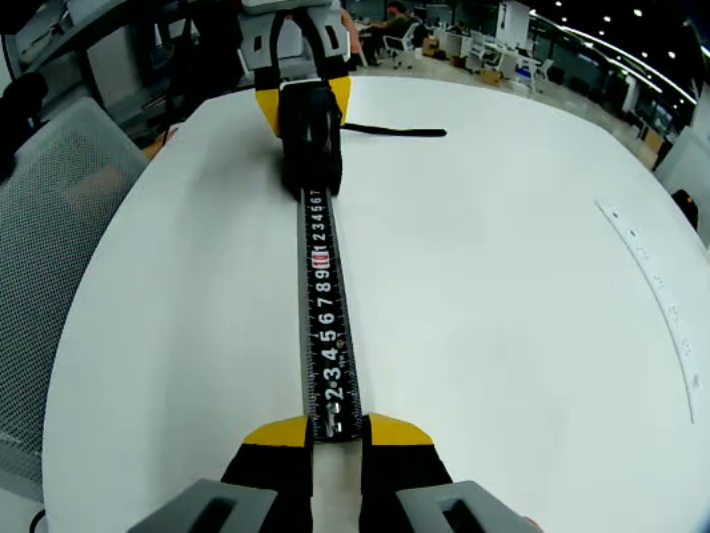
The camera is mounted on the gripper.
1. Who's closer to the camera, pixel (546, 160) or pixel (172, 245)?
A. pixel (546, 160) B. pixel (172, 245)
B.
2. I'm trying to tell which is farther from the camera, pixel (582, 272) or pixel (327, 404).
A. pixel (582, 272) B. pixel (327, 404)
A.
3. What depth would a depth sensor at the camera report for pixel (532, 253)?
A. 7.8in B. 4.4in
A.
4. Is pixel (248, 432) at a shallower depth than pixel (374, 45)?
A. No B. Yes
B.
